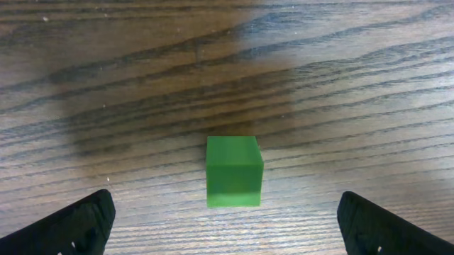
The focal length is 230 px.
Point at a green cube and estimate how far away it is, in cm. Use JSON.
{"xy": [234, 172], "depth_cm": 10.4}
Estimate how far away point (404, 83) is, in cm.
11.6
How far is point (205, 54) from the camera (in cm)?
10.6
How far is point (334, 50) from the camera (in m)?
0.108
